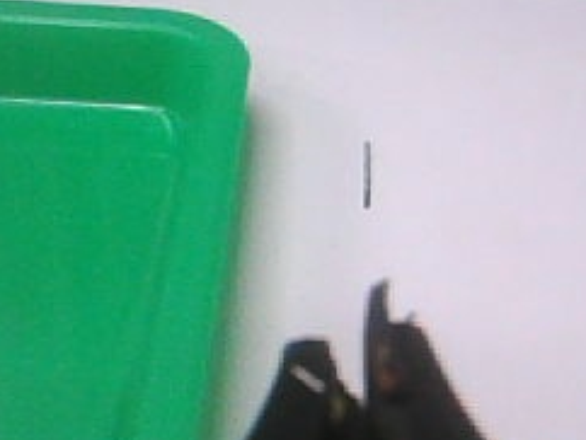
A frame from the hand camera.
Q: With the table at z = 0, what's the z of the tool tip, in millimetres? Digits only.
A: 150
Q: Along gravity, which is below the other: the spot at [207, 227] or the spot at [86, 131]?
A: spot at [86, 131]
